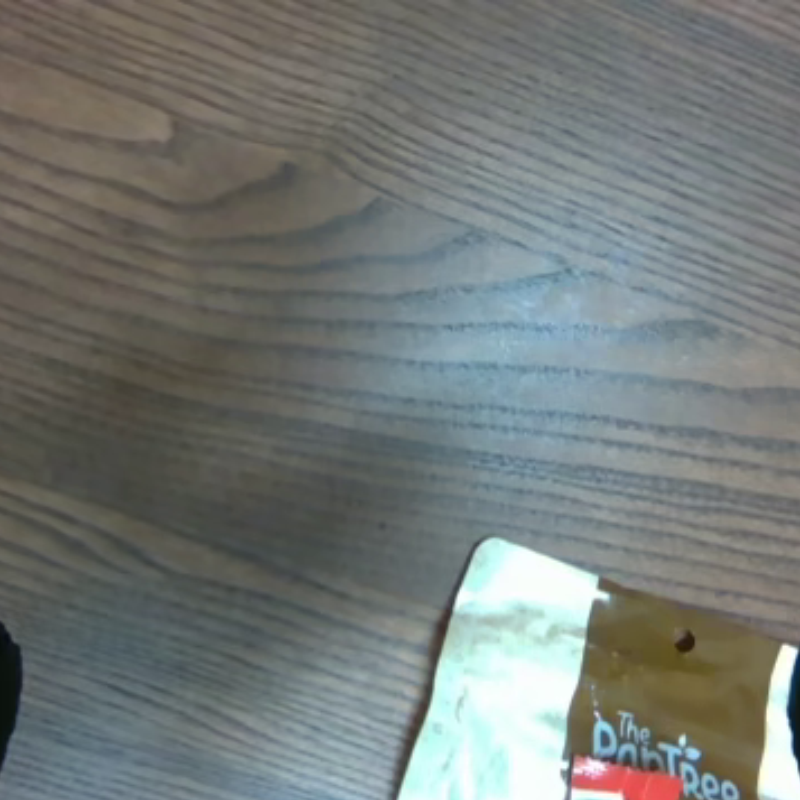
What side-to-side motion aligns the claw with the bag near (639,695)?
0.080 m right
What up/down adjustment of the end effector, in its own frame, centers it on the bag near (639,695)?
0.116 m down
